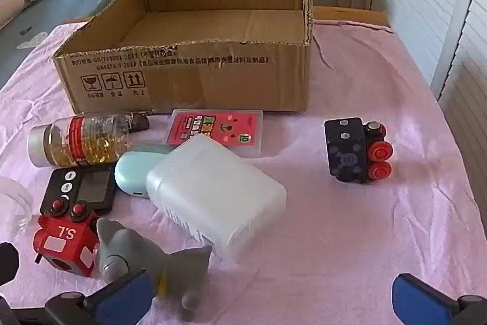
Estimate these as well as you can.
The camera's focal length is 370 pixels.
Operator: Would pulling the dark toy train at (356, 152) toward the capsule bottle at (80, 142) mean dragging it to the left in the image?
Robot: Yes
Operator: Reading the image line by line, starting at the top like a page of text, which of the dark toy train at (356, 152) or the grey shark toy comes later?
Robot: The grey shark toy
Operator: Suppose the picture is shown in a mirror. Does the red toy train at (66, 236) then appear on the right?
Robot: Yes
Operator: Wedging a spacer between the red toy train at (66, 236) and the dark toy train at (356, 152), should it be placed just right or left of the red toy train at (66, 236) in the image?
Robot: Right
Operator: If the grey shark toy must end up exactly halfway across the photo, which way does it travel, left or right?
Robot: Right
